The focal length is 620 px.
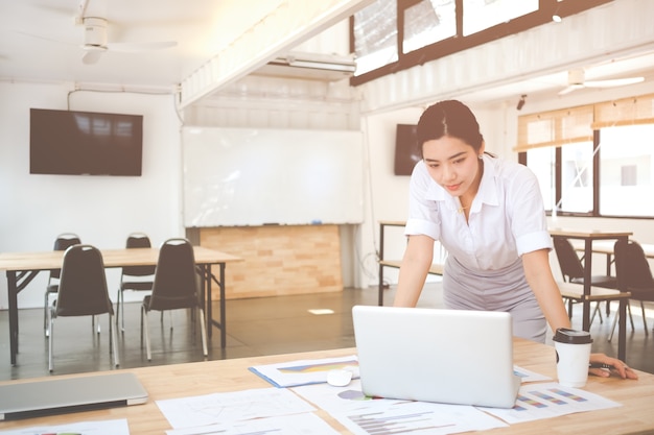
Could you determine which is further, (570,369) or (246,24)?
(246,24)

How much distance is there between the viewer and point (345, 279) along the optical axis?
927 cm

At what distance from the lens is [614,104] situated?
26.2ft

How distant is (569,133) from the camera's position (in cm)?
873

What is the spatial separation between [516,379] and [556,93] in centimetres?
821

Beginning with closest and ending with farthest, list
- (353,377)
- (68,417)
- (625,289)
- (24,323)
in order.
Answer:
(68,417) → (353,377) → (625,289) → (24,323)

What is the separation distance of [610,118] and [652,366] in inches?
169

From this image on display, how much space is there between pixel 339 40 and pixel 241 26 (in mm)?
3548

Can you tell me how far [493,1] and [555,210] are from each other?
164 inches

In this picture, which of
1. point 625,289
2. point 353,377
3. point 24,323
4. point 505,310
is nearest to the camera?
point 353,377

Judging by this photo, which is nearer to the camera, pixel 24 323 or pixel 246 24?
pixel 246 24

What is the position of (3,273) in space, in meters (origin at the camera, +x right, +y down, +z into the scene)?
(-3.91, 0.68, 7.48)

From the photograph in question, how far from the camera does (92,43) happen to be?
521cm

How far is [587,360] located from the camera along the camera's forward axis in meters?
1.51

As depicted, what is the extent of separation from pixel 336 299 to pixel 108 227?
3109 mm

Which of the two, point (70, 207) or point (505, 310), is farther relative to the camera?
point (70, 207)

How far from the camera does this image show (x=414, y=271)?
198 cm

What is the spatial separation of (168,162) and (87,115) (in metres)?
1.18

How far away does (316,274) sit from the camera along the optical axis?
8.87m

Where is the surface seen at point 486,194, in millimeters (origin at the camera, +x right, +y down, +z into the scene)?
(497, -72, 1929)

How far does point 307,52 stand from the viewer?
7.83 m

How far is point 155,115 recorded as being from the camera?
8.23m

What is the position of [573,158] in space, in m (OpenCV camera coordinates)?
(3.57, -0.86, 8.97)
